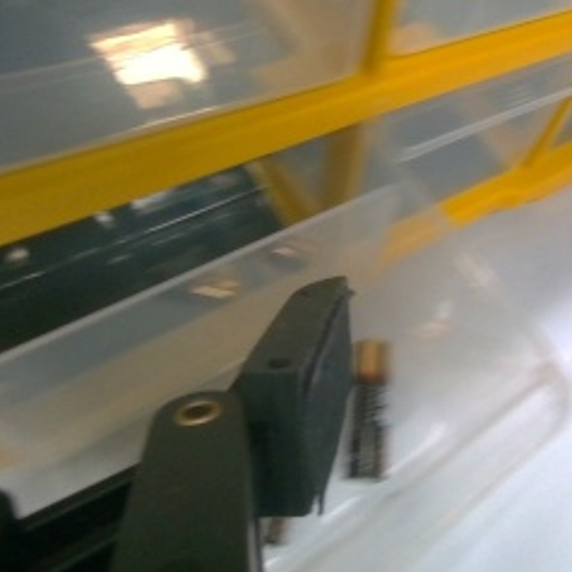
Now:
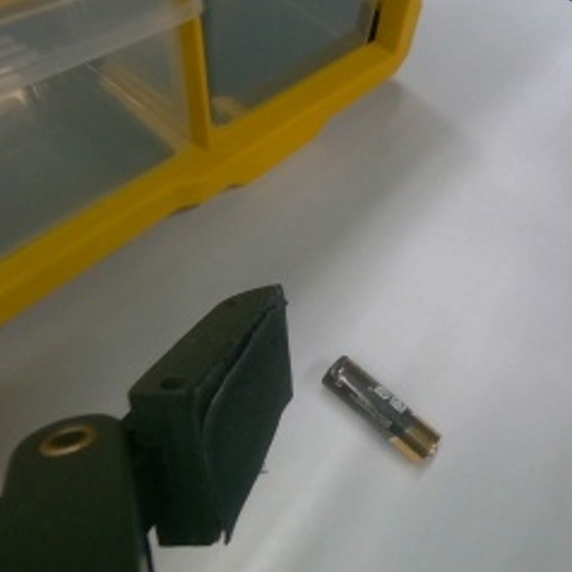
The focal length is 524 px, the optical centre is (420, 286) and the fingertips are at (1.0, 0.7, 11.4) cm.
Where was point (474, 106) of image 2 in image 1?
out of view
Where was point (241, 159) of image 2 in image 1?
[549, 182]
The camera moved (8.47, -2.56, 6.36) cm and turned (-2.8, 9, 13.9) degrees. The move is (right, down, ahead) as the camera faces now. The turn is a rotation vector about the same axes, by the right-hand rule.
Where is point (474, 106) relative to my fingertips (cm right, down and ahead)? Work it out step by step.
Match in image 1: out of view, so can't triangulate
Depth by eye ≈ 31.6 cm
Right of the camera = (x - centre x) × depth / focal length = (474 - 420) × 31.6 / 524 = 3.3 cm
Down from the camera = (y - centre y) × depth / focal length = (106 - 286) × 31.6 / 524 = -10.9 cm
Offset = (right, down, depth) - fingertips = (3.3, -10.9, 31.6) - (1.0, 0.7, 11.4) = (2.3, -11.6, 20.2) cm
Between the fingers? no
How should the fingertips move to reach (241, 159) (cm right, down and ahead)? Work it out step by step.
Match in image 1: (549, 182)
Lens distortion: small
Corrected for the turn = (549, 182) rotated by (2.8, -9, -13.9) degrees = (435, 140)
Disparity in x = 435 - 241 = 194 px
Pixels from centre = 435 - 420 = 15 px
Depth = (focal length × move right - pixels from centre × move ahead) / disparity = (524 × 8.47 - 15 × 6.36) / 194 = (4438.28 - 95.4) / 194 = 4342.88 / 194 = 22.4 cm
Right of the camera = (x - centre x) × depth / focal length = (241 - 420) × 22.4 / 524 = -7.7 cm
Down from the camera = (y - centre y) × depth / focal length = (159 - 286) × 22.4 / 524 = -5.4 cm
Offset = (right, down, depth) - fingertips = (-7.7, -5.4, 22.4) - (1.0, 0.7, 11.4) = (-8.7, -6.1, 11.0) cm
Between the fingers? no
